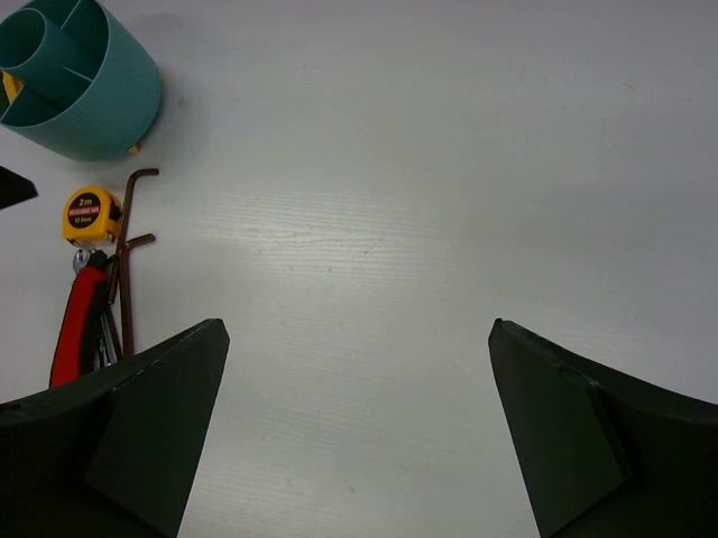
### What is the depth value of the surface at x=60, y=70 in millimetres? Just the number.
398

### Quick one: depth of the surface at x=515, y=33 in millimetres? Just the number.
408

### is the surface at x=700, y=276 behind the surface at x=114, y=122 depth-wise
no

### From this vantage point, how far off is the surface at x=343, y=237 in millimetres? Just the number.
400

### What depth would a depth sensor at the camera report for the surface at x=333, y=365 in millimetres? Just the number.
375

